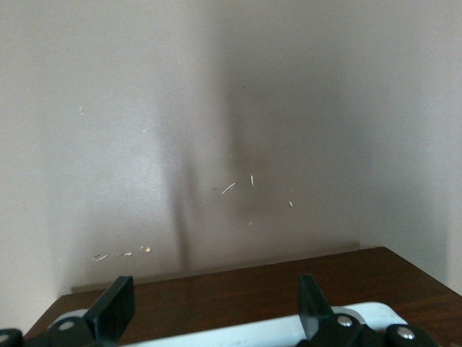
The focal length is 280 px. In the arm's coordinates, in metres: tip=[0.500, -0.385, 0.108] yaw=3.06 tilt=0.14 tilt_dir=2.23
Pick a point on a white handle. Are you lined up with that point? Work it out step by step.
White handle: pixel (252, 331)
Where the gripper would land: (212, 217)
Offset right in the image: about 0.019 m
Offset up in the image: about -0.022 m
Image right, in the arm's axes = (cos(yaw), sin(yaw)) = (cos(3.06), sin(3.06)) = (-0.997, 0.082)
Image up, in the arm's axes = (-sin(yaw), cos(yaw)) = (-0.082, -0.997)
Move = offset right * image right + offset up * image up = 0.019 * (-0.997, 0.082) + (-0.022) * (-0.082, -0.997) = (-0.017, 0.023) m
Goal = tip + move = (0.500, -0.385) + (-0.017, 0.023) = (0.483, -0.362) m
Length of the move = sqrt((-0.017)^2 + 0.023^2) = 0.029 m
Lined up (within 0.02 m)? 0.029 >= 0.02, so no
